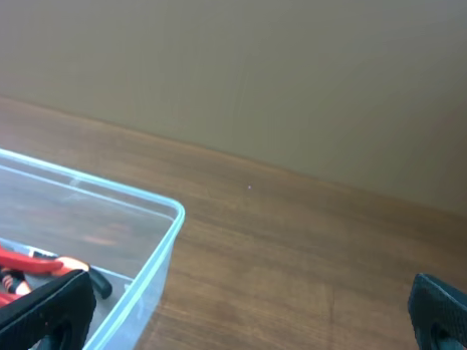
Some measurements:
The forward offset of the container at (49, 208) from the gripper's fingertips along the approach axis is 26 cm.
Centering the tool tip on the container calls for a sideways translation of 25 cm to the left.
